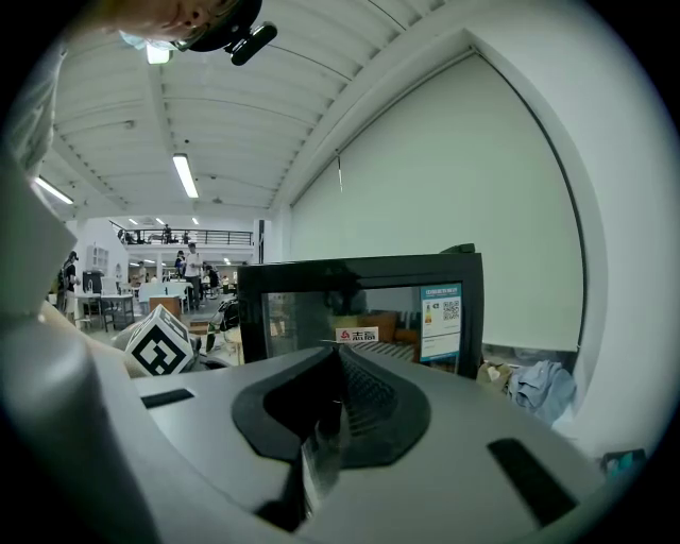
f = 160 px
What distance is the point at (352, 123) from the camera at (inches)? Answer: 52.9 in
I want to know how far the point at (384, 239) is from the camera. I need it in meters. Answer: 1.259 m
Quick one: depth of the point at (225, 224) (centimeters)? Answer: 411.7 cm
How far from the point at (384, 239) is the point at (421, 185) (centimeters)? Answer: 49.5 cm
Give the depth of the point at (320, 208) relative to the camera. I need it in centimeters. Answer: 212.4 cm
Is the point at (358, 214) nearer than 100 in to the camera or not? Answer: Yes
